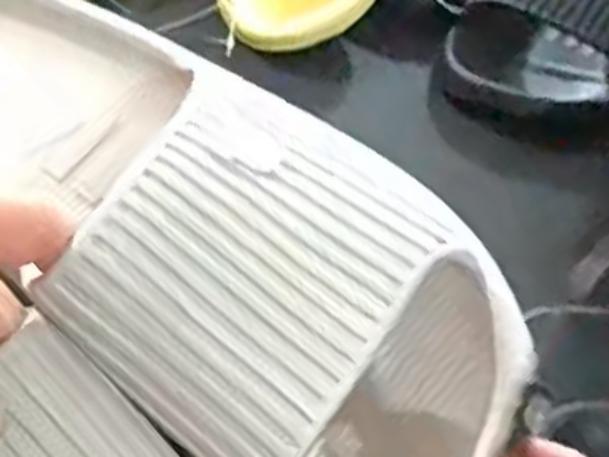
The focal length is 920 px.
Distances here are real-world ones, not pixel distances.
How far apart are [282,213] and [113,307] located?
5.6cm

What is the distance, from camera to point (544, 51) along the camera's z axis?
1.788 ft

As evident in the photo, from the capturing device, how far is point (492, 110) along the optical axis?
0.527 m

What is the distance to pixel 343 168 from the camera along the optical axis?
28.7 centimetres

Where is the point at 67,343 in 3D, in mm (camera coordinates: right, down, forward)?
(-66, 32, 251)

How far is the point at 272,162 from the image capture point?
0.894 feet

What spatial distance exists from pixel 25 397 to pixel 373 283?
10.3 centimetres

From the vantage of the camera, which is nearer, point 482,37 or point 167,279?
point 167,279

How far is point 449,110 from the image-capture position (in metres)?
0.527

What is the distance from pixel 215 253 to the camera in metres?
0.250

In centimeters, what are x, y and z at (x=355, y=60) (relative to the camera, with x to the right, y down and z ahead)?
(2.9, -9.7, 54.3)

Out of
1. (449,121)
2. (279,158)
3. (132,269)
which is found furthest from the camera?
(449,121)

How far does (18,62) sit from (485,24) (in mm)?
306

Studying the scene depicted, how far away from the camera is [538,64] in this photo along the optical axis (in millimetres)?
539

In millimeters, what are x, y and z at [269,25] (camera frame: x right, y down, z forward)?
(-21, -116, 532)

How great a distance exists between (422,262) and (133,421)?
96 millimetres

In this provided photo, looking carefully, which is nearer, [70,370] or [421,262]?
[70,370]

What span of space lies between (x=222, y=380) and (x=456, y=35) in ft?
1.154

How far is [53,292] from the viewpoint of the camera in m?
0.244

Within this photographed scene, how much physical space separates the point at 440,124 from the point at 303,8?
0.103 metres

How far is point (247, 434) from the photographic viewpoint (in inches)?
9.96

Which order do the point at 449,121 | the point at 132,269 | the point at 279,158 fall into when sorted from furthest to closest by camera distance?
the point at 449,121 > the point at 279,158 > the point at 132,269

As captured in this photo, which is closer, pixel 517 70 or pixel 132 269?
pixel 132 269
